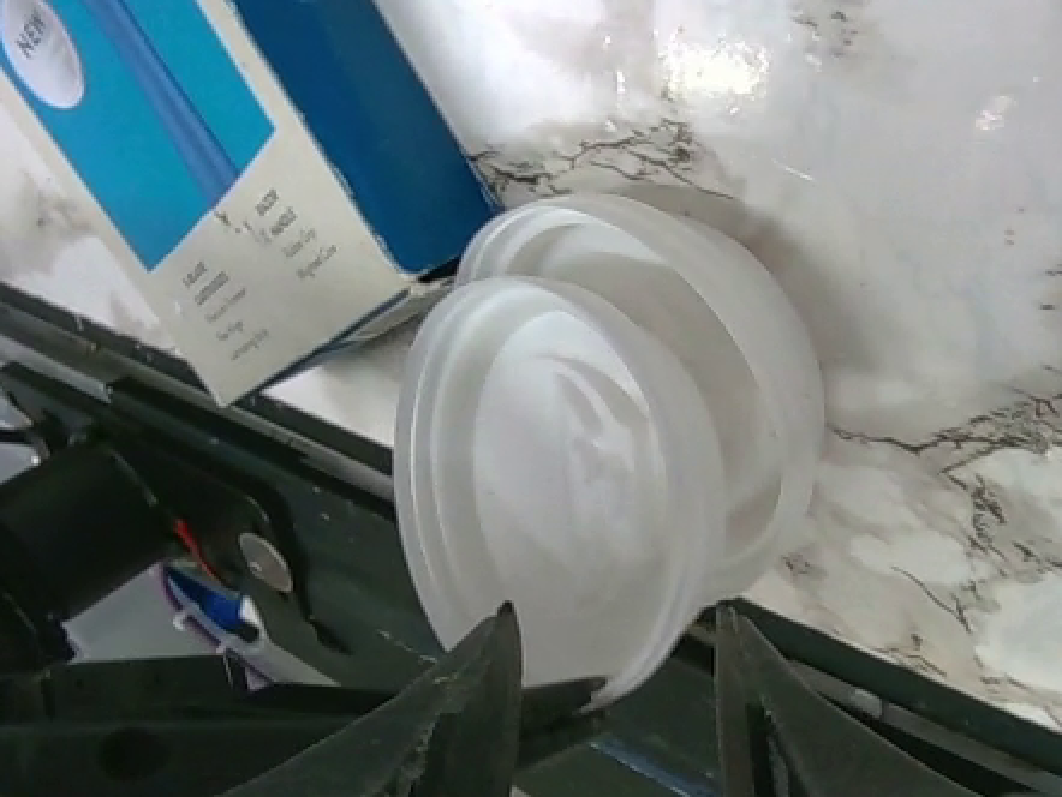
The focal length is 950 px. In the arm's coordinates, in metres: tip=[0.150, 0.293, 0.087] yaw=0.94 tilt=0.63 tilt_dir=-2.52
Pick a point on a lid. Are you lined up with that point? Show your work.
Lid: pixel (556, 469)
Where the gripper would land, going straight down: (779, 466)
Error right in the picture ≈ -0.045 m
Error up in the picture ≈ -0.010 m
Picture right, in the arm's axes = (cos(yaw), sin(yaw)) = (cos(0.94), sin(0.94)) = (0.590, 0.808)
Picture up, in the arm's axes = (-sin(yaw), cos(yaw)) = (-0.808, 0.590)
Move = error right · picture right + error up · picture up = -0.045 · (0.590, 0.808) + (-0.010) · (-0.808, 0.590) = (-0.018, -0.042) m
Goal = tip + move = (0.150, 0.293) + (-0.018, -0.042) = (0.132, 0.251) m
Length of the move = √((-0.018)² + (-0.042)²) = 0.046 m
Lined up (within 0.02 m)? 0.046 ≥ 0.02, so no
